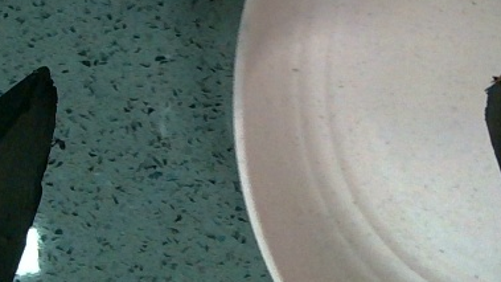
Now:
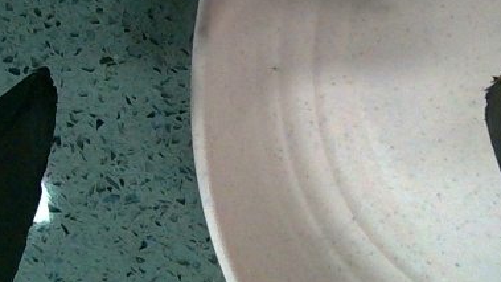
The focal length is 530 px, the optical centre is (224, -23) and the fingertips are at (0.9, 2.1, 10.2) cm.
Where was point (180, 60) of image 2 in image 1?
[218, 61]
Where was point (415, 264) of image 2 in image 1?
[406, 247]
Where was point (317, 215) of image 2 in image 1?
[325, 196]
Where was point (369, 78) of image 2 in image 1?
[370, 84]
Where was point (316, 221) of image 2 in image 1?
[324, 201]
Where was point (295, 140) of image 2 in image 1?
[309, 131]
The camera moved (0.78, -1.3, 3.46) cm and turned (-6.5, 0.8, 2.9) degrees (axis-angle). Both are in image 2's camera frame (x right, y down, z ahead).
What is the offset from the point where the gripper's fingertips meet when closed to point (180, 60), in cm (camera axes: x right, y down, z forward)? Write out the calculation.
Same point in image 1: (218, 61)
Lens distortion: small
Without the rotation = (218, 61) rotated by (6.5, -0.8, -2.9) degrees = (213, 1)
Shift in y = 1 − 60 = -59 px
Pixels from centre = 1 − (-23) = 24 px
Depth = (focal length × move down − pixels from centre × move ahead) / shift = (530 × (-1.3) − 24 × 3.46) / (-59) = (-689 − 83.04) / (-59) = -772.04 / (-59) = 13.1 cm
Right of the camera = (x − centre x) × depth / focal length = (180 − 224) × 13.1 / 530 = -1.1 cm
Down from the camera = (y − centre y) × depth / focal length = (60 − (-23)) × 13.1 / 530 = 2.1 cm
Offset = (right, down, depth) − fingertips = (-1.1, 2.1, 13.1) − (0.9, 2.1, 10.2) = (-2.0, 0.0, 2.9) cm
Between the fingers? no
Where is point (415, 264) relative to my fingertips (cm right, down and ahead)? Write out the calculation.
Same point in image 1: (406, 247)
Lens distortion: small
Without the rotation = (406, 247) rotated by (6.5, -0.8, -2.9) degrees = (401, 165)
Shift in y = 165 − 264 = -99 px
Pixels from centre = 165 − (-23) = 188 px
Depth = (focal length × move down − pixels from centre × move ahead) / shift = (530 × (-1.3) − 188 × 3.46) / (-99) = (-689 − 650.48) / (-99) = -1339.48 / (-99) = 13.5 cm
Right of the camera = (x − centre x) × depth / focal length = (415 − 224) × 13.5 / 530 = 4.9 cm
Down from the camera = (y − centre y) × depth / focal length = (264 − (-23)) × 13.5 / 530 = 7.3 cm
Offset = (right, down, depth) − fingertips = (4.9, 7.3, 13.5) − (0.9, 2.1, 10.2) = (4.0, 5.2, 3.3) cm
Between the fingers? no
